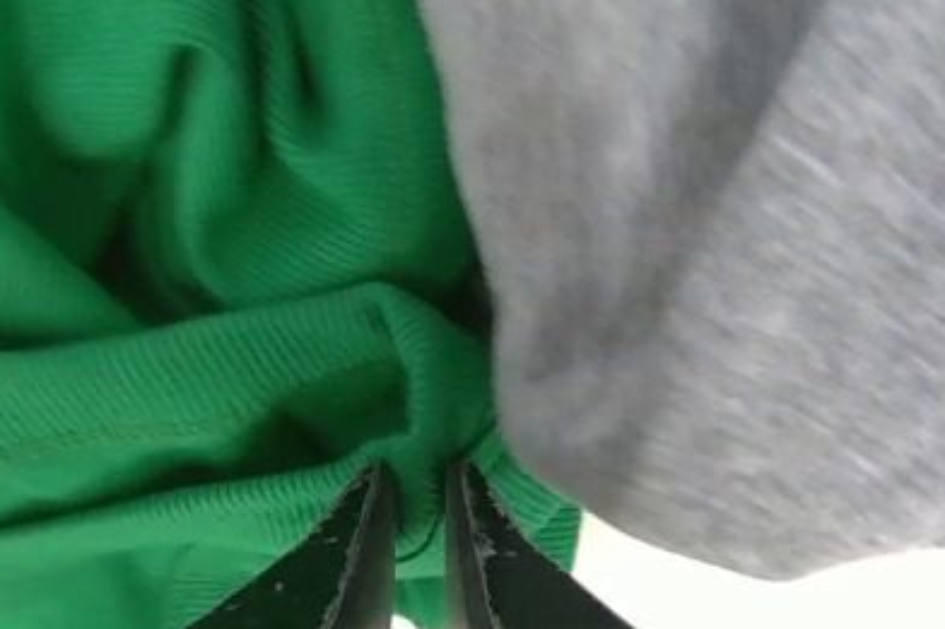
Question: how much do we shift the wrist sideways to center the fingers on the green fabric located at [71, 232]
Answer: left: 5.7 cm

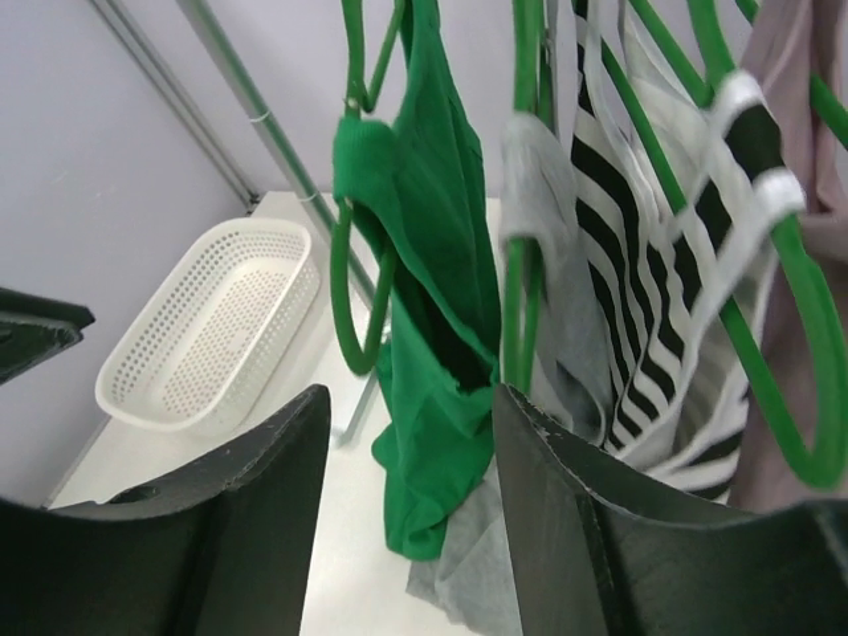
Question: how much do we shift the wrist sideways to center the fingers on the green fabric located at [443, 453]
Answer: right: 2.4 cm

